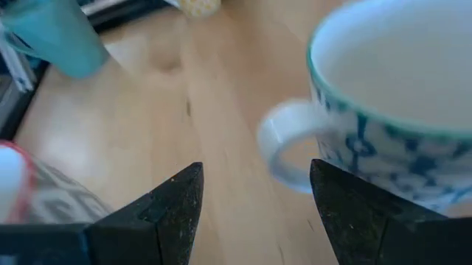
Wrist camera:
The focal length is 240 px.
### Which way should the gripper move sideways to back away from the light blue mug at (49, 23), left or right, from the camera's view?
right

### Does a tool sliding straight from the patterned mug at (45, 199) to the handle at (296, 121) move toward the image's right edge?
yes

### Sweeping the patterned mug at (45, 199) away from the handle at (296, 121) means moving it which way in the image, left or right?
left

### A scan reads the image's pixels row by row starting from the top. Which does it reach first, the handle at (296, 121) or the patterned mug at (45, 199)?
the handle

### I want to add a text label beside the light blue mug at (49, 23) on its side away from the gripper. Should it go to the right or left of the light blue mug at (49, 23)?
left

